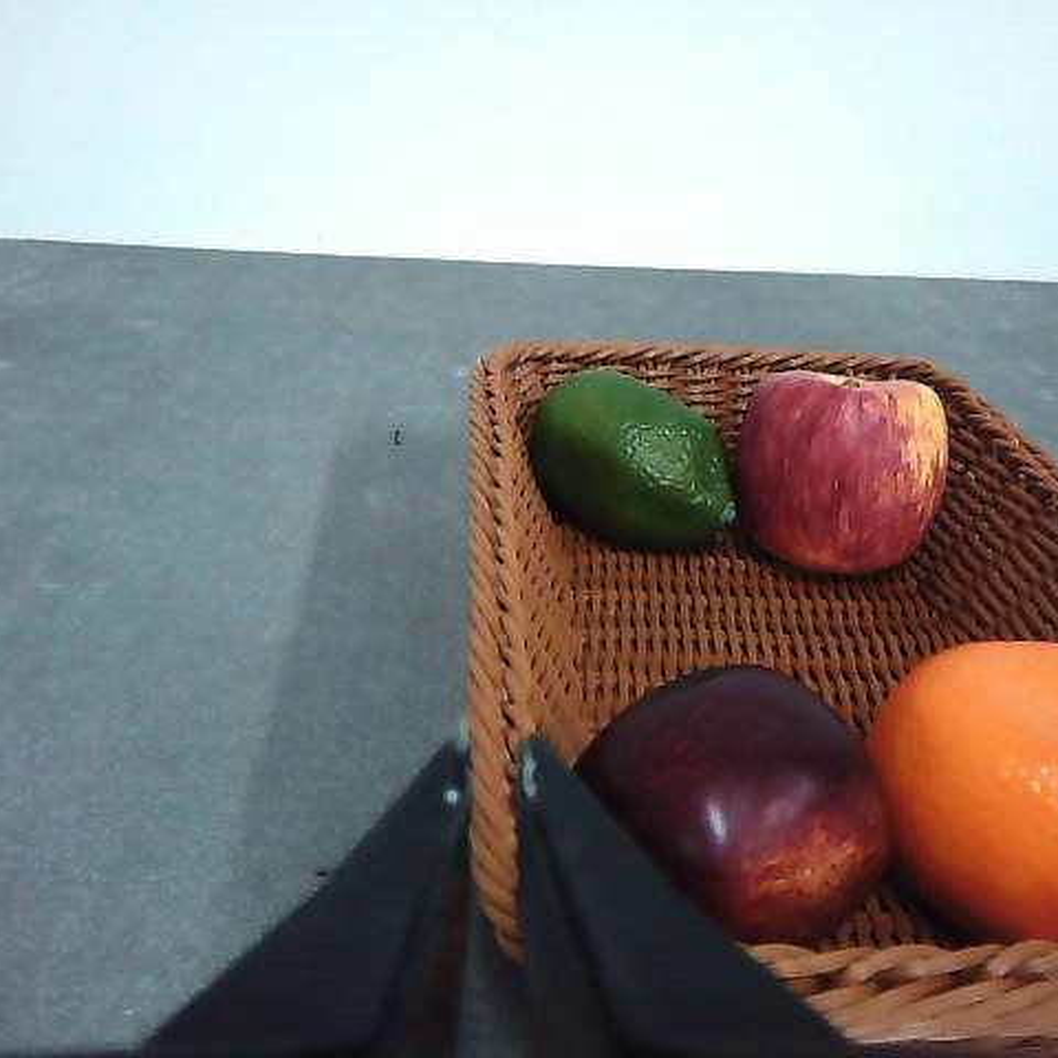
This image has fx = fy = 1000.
Which is more close to camera, the orange or the green fruit? Reply in plain English.
Answer: That would be the orange.
Give your best guess for how wide the apple at pixel (840, 457) is. Roughly is fine. Reply in plain English.
Answer: Maybe 7 centimeters.
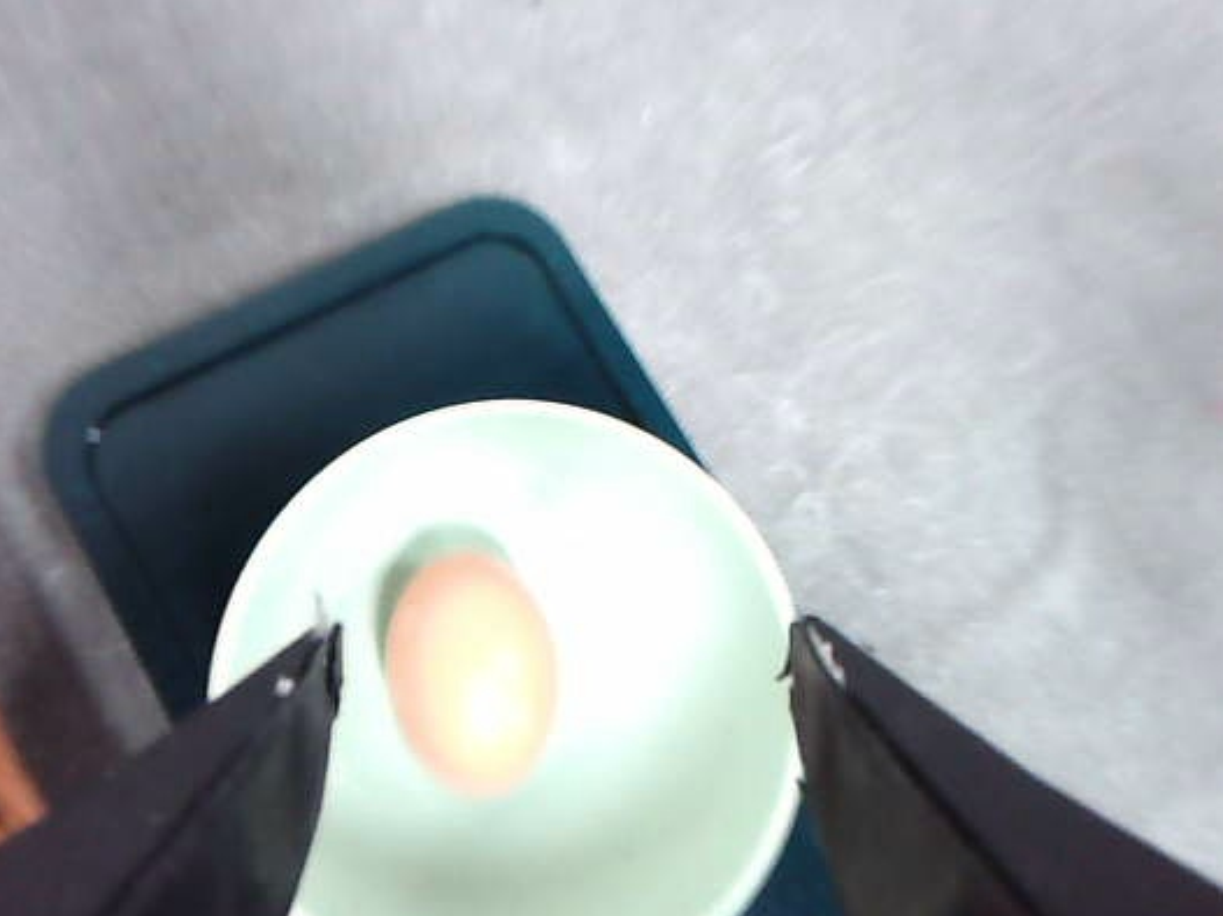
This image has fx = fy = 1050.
Give your best guess for how wide the egg at pixel (470, 666) is. Roughly is fine. Reply in plain English.
Answer: Maybe 4 centimeters.
